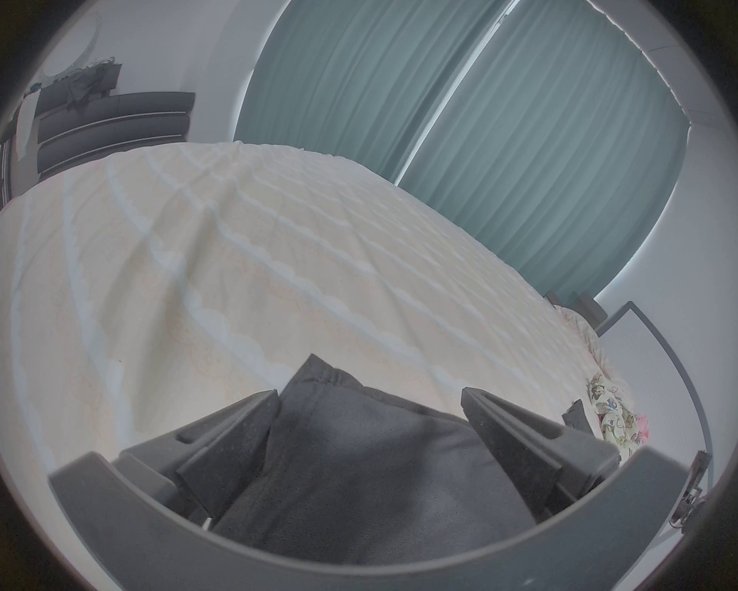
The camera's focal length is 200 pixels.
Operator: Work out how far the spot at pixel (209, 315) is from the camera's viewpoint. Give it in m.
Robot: about 0.106 metres
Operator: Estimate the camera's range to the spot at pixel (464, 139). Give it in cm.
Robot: about 93.9 centimetres
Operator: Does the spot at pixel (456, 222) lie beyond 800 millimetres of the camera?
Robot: yes
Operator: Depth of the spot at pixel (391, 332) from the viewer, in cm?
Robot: about 17.3 centimetres
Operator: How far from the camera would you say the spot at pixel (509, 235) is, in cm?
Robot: about 114.2 centimetres
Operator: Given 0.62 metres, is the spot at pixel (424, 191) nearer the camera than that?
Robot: no
